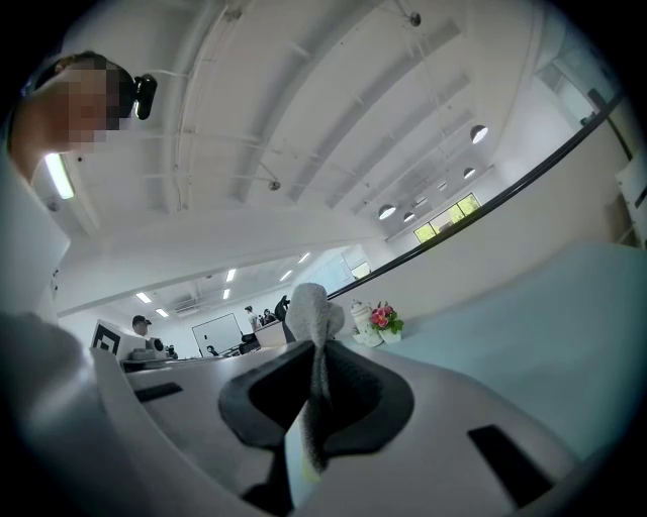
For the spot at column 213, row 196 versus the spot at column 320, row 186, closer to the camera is the spot at column 213, row 196.
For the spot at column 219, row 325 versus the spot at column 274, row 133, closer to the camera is the spot at column 274, row 133.
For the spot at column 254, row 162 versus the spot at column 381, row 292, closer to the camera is the spot at column 381, row 292.
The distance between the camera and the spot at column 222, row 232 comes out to 2.37 metres.
